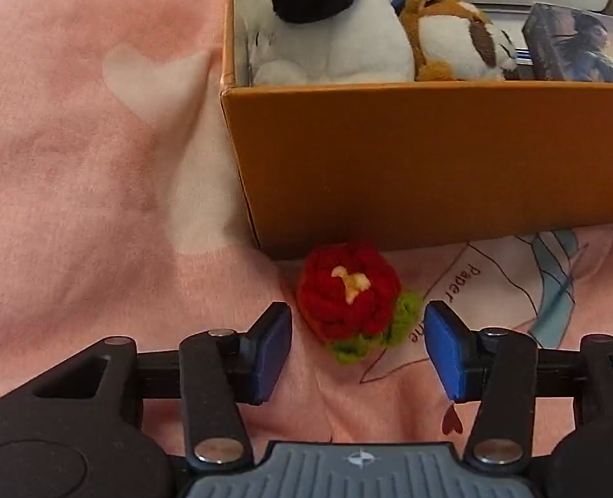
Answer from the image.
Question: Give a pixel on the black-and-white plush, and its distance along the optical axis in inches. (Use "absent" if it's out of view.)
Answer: column 327, row 23, 6.0 inches

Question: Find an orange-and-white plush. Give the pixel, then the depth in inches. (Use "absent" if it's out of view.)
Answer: column 454, row 36, 7.1 inches

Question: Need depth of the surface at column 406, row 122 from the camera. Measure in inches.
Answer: 4.6 inches

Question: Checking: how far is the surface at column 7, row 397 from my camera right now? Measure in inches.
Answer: 2.7 inches

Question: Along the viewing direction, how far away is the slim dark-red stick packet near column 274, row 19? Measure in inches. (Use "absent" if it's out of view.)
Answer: absent

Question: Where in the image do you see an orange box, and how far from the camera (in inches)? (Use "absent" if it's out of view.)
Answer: column 486, row 150, 5.2 inches

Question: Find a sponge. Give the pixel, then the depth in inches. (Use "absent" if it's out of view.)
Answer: absent

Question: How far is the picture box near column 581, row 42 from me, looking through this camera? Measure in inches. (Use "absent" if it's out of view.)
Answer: 7.2 inches

